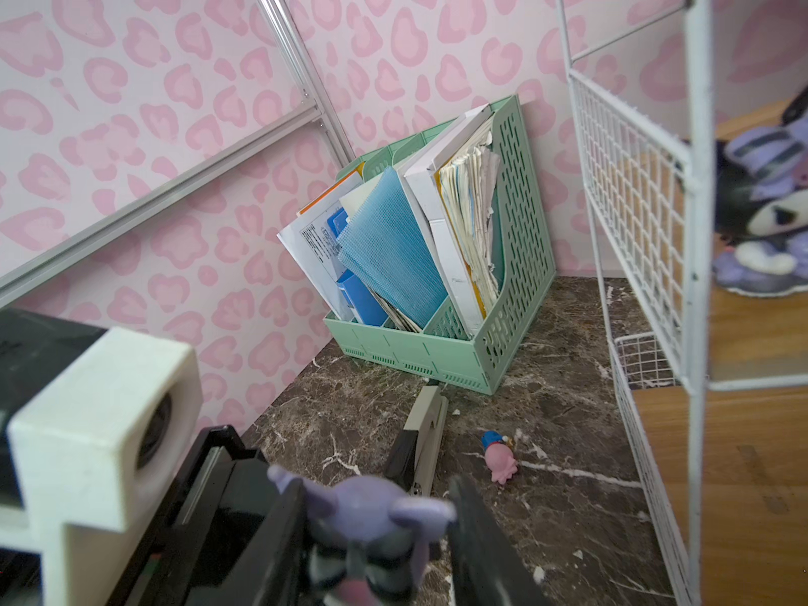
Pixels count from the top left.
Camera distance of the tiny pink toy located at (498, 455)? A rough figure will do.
around 36 cm
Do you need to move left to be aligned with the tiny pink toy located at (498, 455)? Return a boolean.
false
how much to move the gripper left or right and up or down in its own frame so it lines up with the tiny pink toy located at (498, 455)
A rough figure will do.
right by 13 cm and down by 21 cm
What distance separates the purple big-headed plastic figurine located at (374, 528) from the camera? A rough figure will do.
around 9 cm
